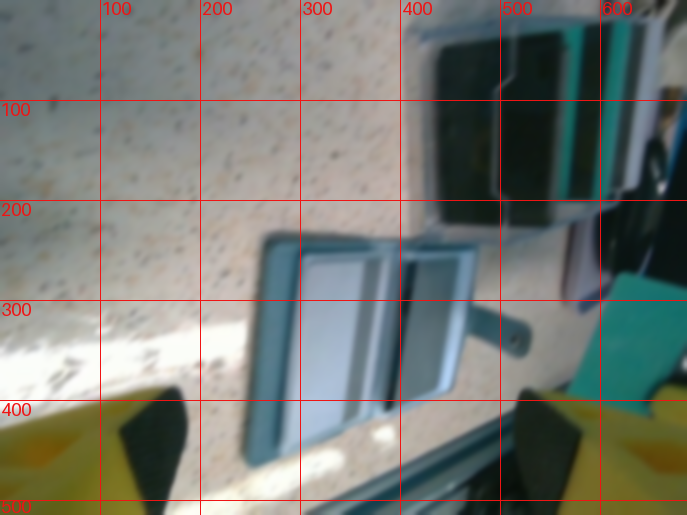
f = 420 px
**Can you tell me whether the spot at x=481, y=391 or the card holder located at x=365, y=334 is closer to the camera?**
the card holder located at x=365, y=334

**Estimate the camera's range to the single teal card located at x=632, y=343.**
192 mm

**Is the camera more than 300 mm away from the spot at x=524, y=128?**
no

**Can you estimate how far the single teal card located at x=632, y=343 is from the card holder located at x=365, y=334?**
125 mm

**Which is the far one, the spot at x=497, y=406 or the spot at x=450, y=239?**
the spot at x=497, y=406

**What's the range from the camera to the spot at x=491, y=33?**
189 mm

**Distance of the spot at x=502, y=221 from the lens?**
212 mm

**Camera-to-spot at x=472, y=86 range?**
197 mm

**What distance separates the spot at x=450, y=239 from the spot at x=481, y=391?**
154 mm

